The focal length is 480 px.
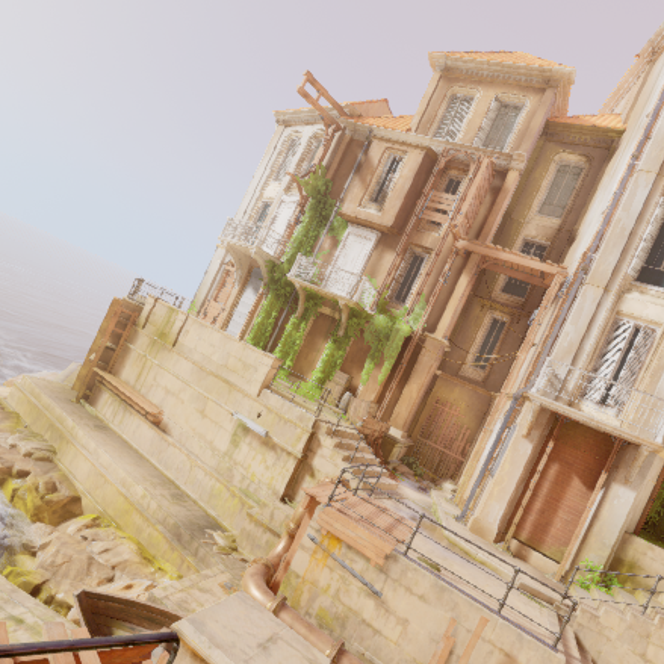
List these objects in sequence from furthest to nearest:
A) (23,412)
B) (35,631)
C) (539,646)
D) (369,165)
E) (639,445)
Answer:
(369,165) → (23,412) → (639,445) → (35,631) → (539,646)

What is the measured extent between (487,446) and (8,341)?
134ft

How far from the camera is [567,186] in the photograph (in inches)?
875

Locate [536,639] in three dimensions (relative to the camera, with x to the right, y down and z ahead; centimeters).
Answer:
(378, 572, 905)

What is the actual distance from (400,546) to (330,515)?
5.57 feet

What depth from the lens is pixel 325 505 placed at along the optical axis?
1100 centimetres

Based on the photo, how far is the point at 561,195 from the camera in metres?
22.2

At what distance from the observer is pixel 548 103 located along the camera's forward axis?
21.0 m

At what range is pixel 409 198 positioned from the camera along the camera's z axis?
2228 centimetres

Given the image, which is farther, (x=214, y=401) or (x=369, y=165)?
(x=369, y=165)

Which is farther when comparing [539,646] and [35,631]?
[35,631]

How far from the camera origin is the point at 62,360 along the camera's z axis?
42.7 m

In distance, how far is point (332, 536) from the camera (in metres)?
10.7

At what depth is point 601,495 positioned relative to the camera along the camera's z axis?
13851mm

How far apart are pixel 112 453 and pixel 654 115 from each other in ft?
70.3

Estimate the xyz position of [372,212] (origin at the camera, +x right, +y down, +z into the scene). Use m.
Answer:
(1.83, -5.47, 22.53)

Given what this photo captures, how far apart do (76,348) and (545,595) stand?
50495 mm

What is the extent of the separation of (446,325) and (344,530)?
1179cm

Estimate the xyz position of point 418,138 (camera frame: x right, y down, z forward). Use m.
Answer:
(3.91, -8.85, 22.68)

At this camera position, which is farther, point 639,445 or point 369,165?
point 369,165

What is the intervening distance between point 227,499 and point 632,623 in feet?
37.1

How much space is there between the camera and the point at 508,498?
14.6 meters

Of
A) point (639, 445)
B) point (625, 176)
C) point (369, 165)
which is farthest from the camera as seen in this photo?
point (369, 165)
